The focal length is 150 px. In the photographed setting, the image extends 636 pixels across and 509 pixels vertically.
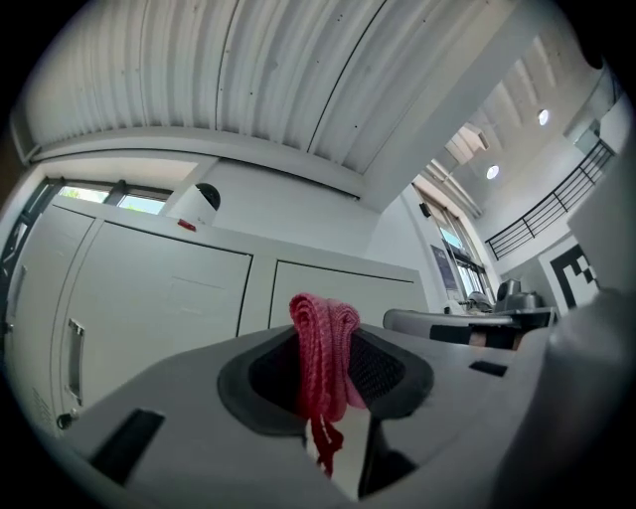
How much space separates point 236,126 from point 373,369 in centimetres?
134.6

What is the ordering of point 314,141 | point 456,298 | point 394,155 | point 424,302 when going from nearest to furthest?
1. point 424,302
2. point 394,155
3. point 314,141
4. point 456,298

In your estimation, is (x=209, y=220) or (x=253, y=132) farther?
(x=253, y=132)

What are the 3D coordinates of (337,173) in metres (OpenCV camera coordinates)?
(0.122, -0.580, 1.026)

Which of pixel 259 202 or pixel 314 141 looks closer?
pixel 259 202

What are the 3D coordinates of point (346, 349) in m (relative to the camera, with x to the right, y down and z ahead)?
(0.015, 0.057, 0.079)

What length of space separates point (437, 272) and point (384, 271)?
129.7 cm

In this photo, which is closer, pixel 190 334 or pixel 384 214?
pixel 190 334

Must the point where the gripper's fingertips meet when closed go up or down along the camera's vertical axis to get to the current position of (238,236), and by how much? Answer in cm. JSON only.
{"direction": "up", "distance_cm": 7.4}

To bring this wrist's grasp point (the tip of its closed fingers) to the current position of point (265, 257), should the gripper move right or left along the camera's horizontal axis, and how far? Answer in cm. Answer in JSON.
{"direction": "left", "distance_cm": 7.7}

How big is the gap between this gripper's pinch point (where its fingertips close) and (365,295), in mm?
118

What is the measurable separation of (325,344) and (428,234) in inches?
71.14

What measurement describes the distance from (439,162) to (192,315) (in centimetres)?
497.9

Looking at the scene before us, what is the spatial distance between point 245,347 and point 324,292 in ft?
0.447

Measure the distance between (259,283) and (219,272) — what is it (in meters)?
0.049

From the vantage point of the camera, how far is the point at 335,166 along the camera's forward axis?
3.486 ft

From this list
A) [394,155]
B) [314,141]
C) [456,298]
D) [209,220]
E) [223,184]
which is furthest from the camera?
[456,298]

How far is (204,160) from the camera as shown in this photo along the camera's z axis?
742 mm

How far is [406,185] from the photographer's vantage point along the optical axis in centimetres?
95.4

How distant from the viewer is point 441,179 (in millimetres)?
3189

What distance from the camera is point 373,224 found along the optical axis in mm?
1093

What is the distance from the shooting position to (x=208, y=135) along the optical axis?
71.5 cm

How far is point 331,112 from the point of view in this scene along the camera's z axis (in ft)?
2.525

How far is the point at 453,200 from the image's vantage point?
3575mm

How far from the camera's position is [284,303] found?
165 mm

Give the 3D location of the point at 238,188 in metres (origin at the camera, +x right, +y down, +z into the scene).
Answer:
(-0.480, -0.376, 0.780)

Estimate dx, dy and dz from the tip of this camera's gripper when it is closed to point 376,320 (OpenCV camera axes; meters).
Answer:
(0.072, 0.046, 0.089)
